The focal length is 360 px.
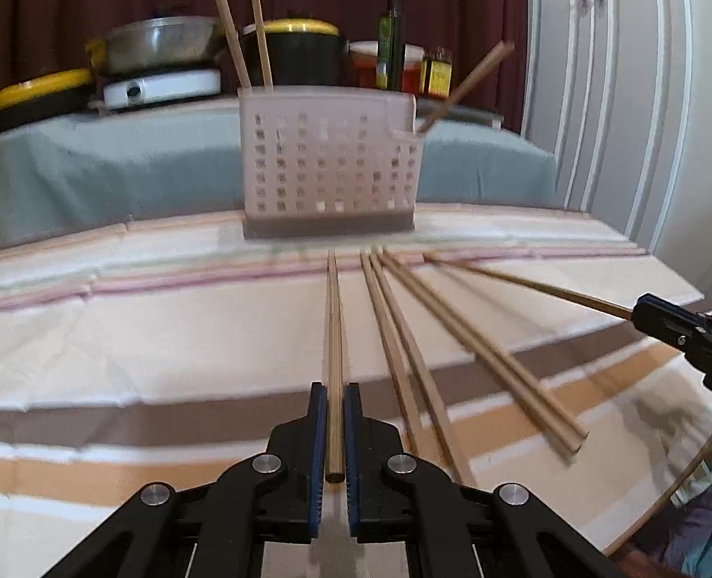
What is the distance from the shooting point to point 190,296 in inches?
9.87

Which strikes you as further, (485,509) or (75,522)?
(75,522)

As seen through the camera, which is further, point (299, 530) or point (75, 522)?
point (75, 522)

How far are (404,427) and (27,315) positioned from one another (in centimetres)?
30.7

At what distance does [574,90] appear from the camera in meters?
0.823

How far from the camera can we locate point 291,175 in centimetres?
32.1

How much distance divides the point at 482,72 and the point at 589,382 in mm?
284

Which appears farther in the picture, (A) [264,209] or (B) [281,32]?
(B) [281,32]

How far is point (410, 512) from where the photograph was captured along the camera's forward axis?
63 mm

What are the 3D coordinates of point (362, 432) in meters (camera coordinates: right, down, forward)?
(0.002, 0.038, 0.091)

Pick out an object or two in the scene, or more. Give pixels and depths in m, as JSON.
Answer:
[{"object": "perforated basket", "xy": [330, 164], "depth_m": 0.324}, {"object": "striped counter", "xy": [103, 338], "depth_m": 0.199}]

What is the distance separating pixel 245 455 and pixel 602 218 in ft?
3.491

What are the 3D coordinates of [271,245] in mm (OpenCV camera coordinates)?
(-80, -42, 335)

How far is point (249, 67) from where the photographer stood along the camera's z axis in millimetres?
614

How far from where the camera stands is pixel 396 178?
0.356m

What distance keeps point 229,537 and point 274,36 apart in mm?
748

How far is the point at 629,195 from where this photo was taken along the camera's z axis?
0.728m

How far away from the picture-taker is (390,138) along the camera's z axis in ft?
1.072
